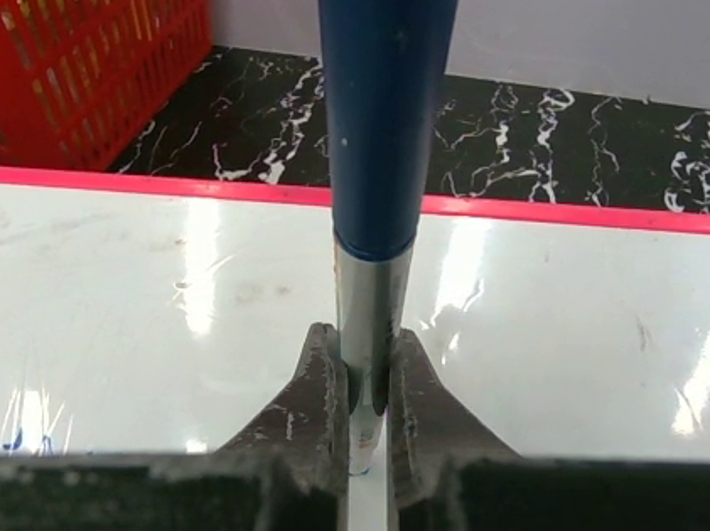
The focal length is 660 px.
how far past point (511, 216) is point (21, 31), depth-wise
18.8 cm
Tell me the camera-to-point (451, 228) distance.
21.0 cm
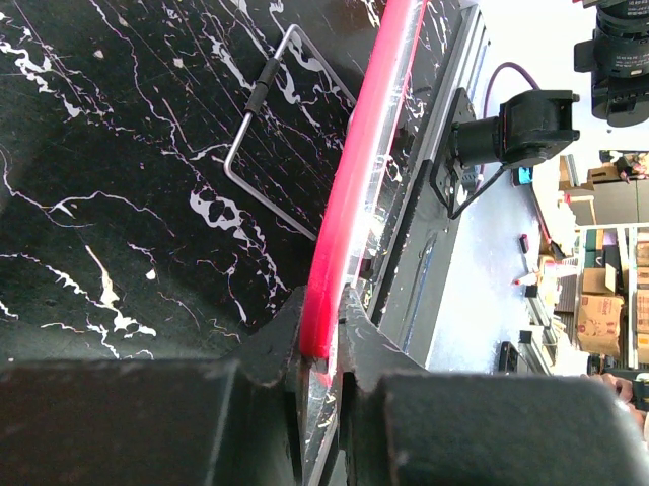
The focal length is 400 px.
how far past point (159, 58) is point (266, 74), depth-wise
6.4 cm
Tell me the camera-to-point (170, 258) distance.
24.4 cm
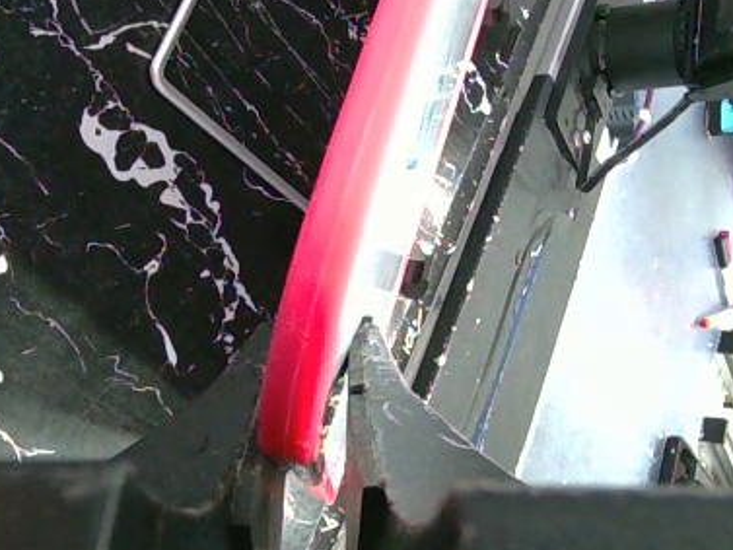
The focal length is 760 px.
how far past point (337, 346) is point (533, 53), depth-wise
40.6 cm
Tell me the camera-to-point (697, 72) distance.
51.6 cm
